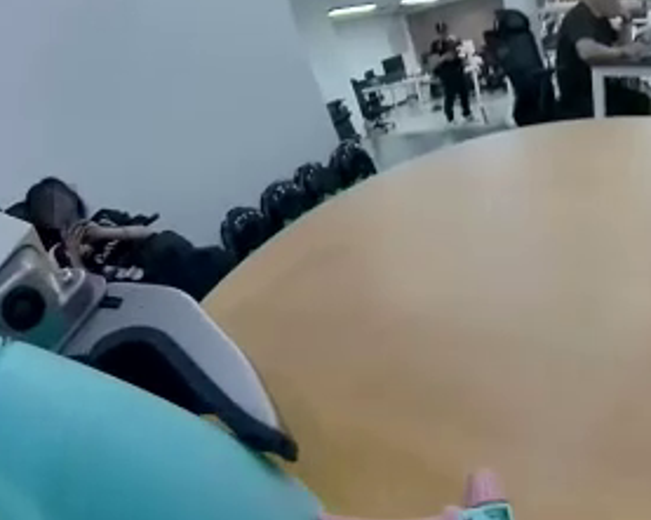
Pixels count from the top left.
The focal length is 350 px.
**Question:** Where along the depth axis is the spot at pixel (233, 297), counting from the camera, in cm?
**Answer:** approx. 43 cm

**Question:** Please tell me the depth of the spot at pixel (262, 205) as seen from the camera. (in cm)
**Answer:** approx. 277 cm

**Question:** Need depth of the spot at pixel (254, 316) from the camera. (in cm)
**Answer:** approx. 37 cm

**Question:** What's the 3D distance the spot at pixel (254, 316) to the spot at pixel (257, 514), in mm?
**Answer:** approx. 272 mm

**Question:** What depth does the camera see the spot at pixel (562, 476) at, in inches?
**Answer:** approx. 4 in

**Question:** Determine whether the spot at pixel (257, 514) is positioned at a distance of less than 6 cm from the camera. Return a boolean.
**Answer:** false

